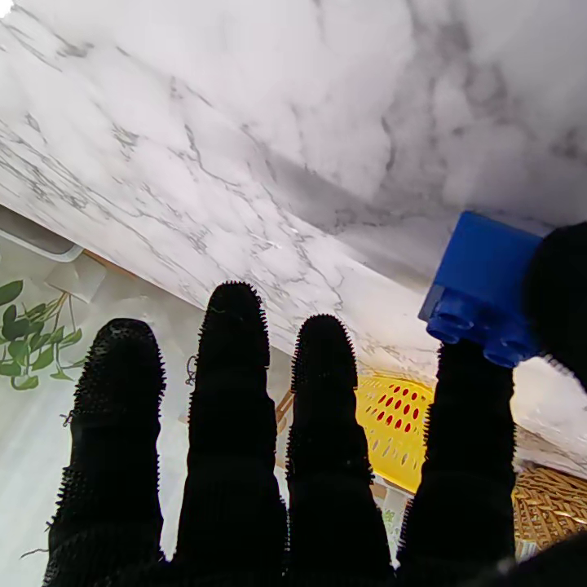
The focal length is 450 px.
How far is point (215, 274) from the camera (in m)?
0.310
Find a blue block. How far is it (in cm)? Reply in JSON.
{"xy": [481, 281], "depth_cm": 8.8}
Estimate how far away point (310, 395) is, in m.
0.112
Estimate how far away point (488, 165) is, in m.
0.086
